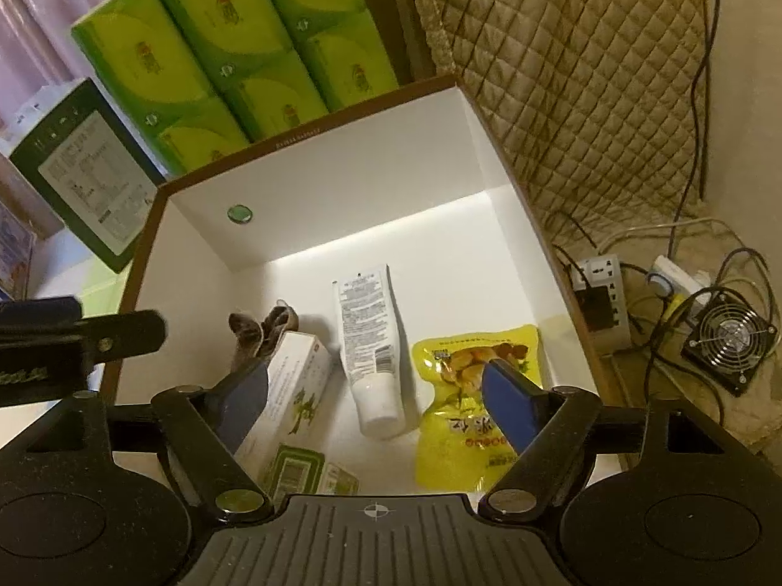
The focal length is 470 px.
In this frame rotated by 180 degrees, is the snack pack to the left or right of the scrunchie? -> left
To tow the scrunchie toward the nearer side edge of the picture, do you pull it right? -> no
